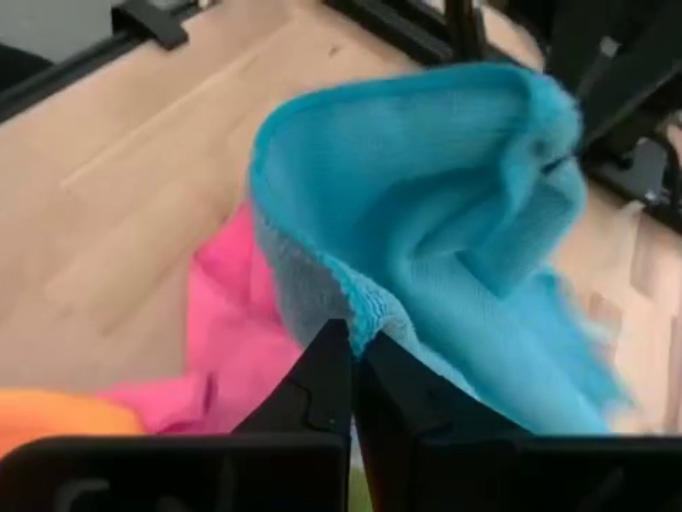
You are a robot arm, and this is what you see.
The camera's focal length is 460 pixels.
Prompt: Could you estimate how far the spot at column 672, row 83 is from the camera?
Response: about 14.7 in

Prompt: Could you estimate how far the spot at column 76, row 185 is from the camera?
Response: about 10.8 in

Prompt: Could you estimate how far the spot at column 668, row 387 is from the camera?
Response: about 13.7 in

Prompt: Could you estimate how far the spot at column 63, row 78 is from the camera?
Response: about 12.2 in

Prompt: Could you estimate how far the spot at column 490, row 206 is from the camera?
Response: about 5.1 in

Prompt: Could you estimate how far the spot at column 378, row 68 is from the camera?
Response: about 17.0 in

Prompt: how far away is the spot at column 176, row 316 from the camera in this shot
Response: about 10.0 in

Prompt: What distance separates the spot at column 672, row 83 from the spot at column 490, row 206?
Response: about 13.7 in

